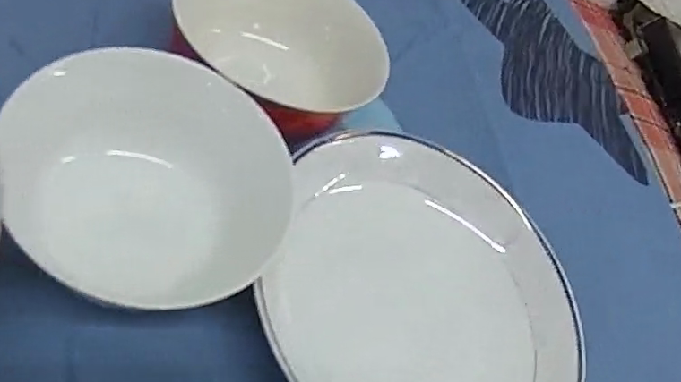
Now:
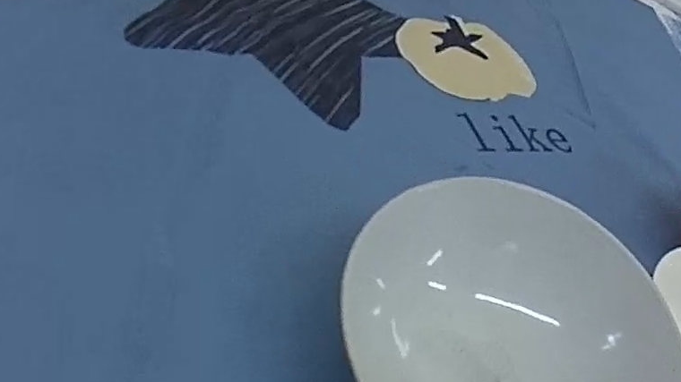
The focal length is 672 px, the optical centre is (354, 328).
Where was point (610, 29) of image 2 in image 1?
out of view
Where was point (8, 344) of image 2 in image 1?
out of view
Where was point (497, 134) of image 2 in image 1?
out of view
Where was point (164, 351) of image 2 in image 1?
out of view
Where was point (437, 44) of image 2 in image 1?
out of view
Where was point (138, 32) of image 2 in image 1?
out of view
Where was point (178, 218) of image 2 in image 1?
out of view
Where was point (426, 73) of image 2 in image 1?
out of view
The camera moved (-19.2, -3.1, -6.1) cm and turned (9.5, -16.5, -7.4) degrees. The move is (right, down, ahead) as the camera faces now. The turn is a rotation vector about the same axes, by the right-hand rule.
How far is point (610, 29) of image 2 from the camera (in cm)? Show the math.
Same point in image 1: out of view, so can't triangulate
Depth by eye ≈ 54.7 cm
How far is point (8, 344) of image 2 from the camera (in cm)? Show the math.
Same point in image 1: out of view, so can't triangulate
Depth by eye ≈ 24.4 cm
